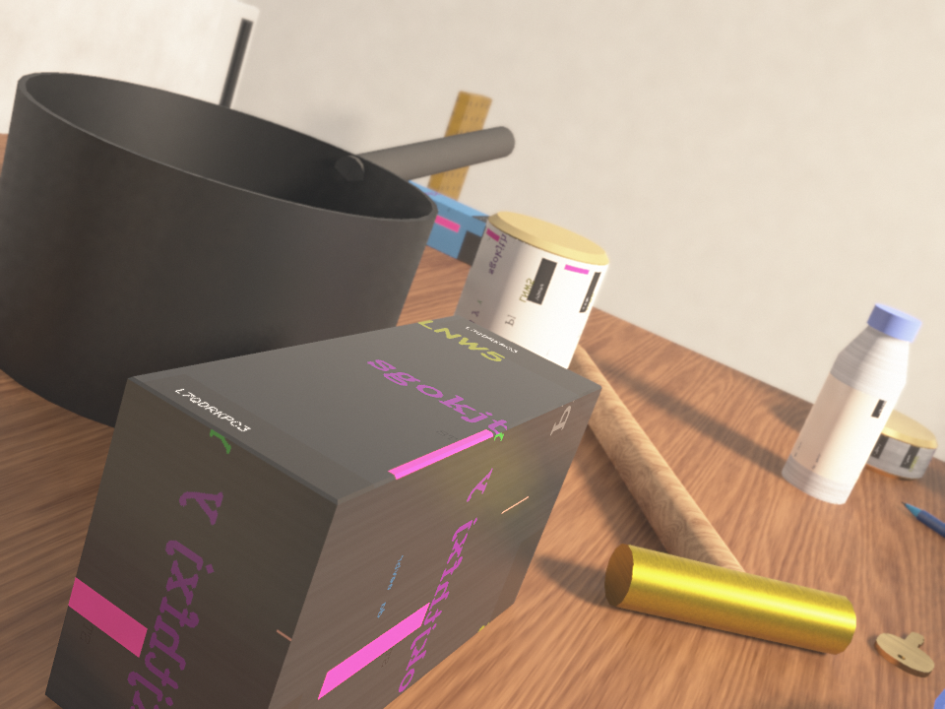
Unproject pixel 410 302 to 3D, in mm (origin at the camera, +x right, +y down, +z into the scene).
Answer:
(-46, -39, 778)

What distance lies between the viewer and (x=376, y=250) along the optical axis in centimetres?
45.4

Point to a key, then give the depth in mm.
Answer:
(905,653), 493 mm

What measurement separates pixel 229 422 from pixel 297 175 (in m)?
0.369

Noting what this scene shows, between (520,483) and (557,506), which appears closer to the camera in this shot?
(520,483)

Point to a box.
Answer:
[315,519]

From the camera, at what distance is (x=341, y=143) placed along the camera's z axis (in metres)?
3.893

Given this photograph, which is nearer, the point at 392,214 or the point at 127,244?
the point at 127,244

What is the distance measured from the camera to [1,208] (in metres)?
0.455

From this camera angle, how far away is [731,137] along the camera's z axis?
131.97 inches

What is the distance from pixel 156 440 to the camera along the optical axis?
25.6cm

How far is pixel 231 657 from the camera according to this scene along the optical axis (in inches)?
9.96

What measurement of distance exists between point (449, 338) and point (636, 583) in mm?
137

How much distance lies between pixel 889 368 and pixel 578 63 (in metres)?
3.023

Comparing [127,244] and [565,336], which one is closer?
[127,244]

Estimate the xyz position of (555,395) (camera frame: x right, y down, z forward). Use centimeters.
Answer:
(2.9, 1.4, 35.9)

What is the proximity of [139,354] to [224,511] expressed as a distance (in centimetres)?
20.1

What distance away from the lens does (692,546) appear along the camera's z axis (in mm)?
482

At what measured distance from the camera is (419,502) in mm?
277
